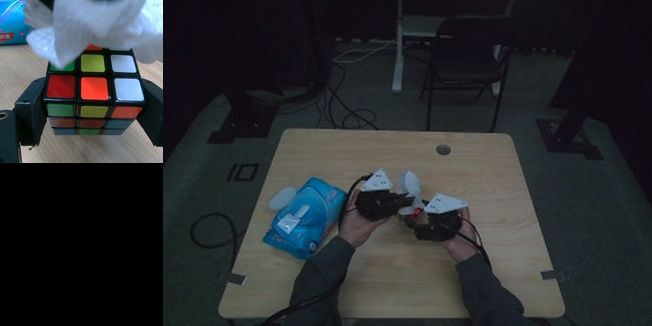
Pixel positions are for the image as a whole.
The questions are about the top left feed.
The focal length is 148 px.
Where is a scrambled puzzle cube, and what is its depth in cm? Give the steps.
Pixel: (94, 89)
Edges: (44, 90), (142, 90)
Span in pixels = 142 - 44 = 98 px
True span: about 5.4 cm
Distance = focal length * true span / span in pixels = 148 * 5.4 / 98 = 8.2 cm
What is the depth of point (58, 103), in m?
0.078
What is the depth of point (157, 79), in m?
0.248
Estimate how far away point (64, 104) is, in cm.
7.8
